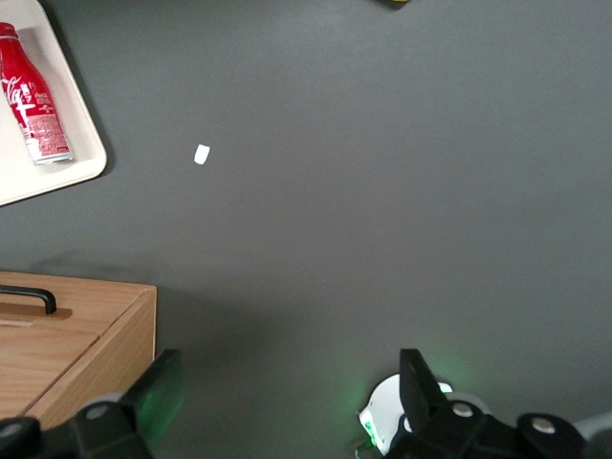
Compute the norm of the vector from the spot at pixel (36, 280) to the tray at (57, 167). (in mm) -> I get 187 mm.
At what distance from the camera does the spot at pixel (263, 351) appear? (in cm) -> The spot at pixel (263, 351) sits about 67.6 cm away.
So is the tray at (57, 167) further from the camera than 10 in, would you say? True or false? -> True.
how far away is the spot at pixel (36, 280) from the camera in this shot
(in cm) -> I'd say 59.0 cm.
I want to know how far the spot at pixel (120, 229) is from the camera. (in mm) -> The depth is 603 mm.
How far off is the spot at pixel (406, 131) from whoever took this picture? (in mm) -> 596 mm or so.
